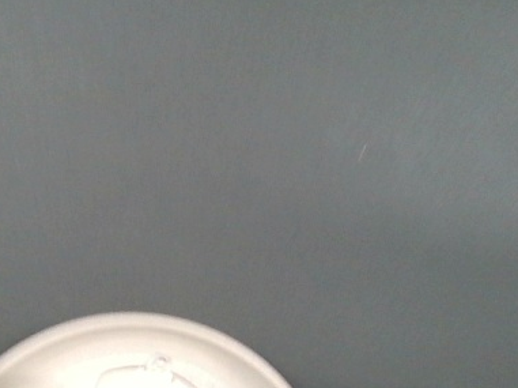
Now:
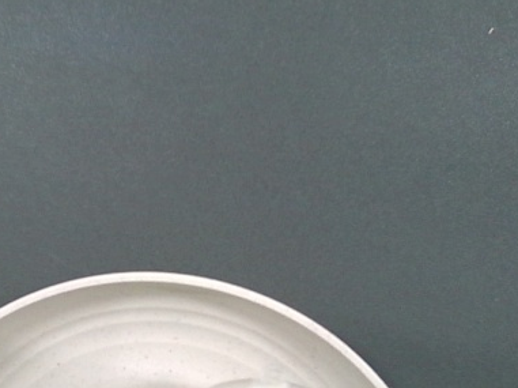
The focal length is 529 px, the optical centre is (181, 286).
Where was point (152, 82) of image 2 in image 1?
[130, 177]
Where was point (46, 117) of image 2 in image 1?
[54, 201]
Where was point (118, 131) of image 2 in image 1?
[106, 211]
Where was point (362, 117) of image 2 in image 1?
[275, 203]
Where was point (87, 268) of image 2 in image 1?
[84, 308]
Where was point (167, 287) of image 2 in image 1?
[145, 324]
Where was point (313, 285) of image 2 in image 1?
[243, 318]
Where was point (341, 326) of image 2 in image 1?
[263, 345]
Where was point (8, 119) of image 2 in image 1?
[25, 202]
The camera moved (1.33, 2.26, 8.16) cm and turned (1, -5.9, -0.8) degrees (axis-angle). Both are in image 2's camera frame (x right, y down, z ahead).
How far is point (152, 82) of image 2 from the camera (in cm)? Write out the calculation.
Same point in image 1: (130, 177)
Lens distortion: small
Without the rotation = (130, 177) rotated by (-1, 5.9, 0.8) degrees = (186, 187)
Parallax in y = 187 - 82 = 105 px
Pixels from centre = 187 - 286 = -99 px
Depth = (focal length * move down - pixels from centre * move ahead) / parallax = (529 * 2.26 - (-99) * 8.16) / 105 = (1195.54 - (-807.84)) / 105 = 2003.38 / 105 = 19.1 cm
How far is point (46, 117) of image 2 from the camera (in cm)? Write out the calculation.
Same point in image 1: (54, 201)
Lens distortion: small
Without the rotation = (54, 201) rotated by (-1, 5.9, 0.8) degrees = (112, 211)
Parallax in y = 211 - 117 = 94 px
Pixels from centre = 211 - 286 = -75 px
Depth = (focal length * move down - pixels from centre * move ahead) / parallax = (529 * 2.26 - (-75) * 8.16) / 94 = (1195.54 - (-612)) / 94 = 1807.54 / 94 = 19.2 cm
